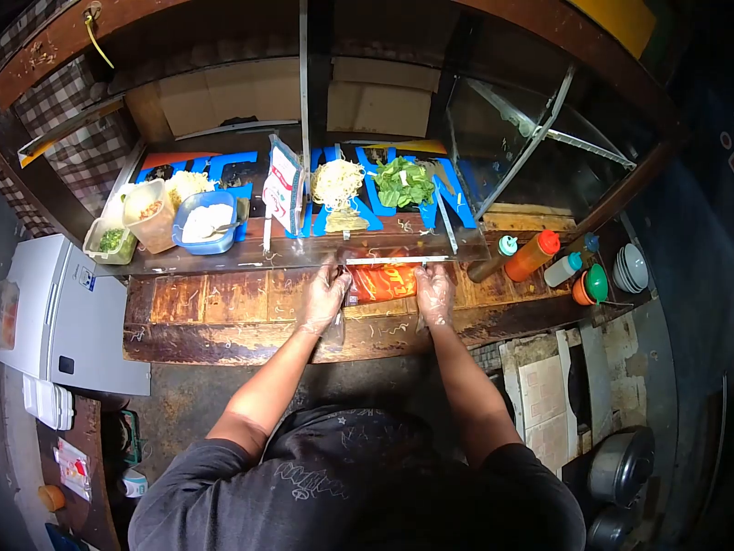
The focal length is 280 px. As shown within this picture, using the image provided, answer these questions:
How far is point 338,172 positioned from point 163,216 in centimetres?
35.5

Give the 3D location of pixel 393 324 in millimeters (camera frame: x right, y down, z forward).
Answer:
(60, 108, 618)

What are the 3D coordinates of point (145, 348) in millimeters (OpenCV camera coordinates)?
(-515, 175, 498)

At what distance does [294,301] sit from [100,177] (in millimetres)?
864

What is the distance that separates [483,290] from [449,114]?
48.2cm

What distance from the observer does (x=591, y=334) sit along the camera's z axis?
97.0 centimetres

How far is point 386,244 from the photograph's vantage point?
578 mm

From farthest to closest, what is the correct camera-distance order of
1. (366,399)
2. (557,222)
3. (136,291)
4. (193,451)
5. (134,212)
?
1. (366,399)
2. (557,222)
3. (136,291)
4. (134,212)
5. (193,451)

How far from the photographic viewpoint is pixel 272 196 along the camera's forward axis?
1.567 feet

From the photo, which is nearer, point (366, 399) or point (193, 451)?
point (193, 451)

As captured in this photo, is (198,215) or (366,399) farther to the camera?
(366,399)

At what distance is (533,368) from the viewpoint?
928mm

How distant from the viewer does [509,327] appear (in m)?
0.658

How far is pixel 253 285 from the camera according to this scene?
602mm

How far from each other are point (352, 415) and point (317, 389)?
1032mm

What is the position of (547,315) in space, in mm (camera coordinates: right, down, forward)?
(526, 116, 697)

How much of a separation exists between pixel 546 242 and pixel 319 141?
598 millimetres

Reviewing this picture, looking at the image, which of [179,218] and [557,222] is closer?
[179,218]

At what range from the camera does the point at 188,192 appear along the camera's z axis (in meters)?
0.485

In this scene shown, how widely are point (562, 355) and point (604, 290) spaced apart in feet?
1.452

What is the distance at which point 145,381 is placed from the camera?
112.9cm

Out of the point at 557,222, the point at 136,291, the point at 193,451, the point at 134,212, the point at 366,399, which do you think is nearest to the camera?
the point at 193,451

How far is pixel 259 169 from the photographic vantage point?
1.890 feet
